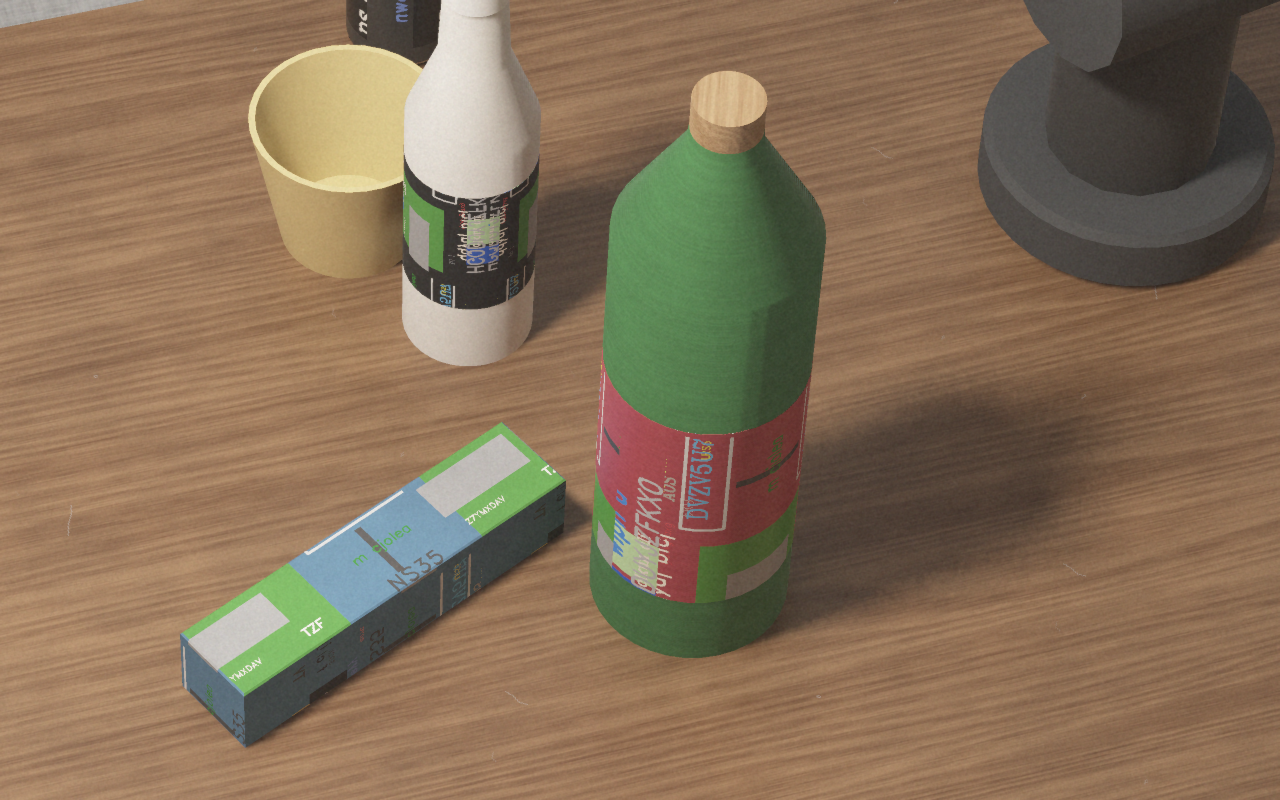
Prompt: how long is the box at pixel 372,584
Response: 0.19 metres

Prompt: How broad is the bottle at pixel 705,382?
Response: 0.09 metres

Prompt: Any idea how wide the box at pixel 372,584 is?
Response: 0.06 metres

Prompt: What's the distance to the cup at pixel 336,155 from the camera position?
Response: 2.33 metres

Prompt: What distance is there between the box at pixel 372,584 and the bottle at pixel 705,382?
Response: 0.20 metres

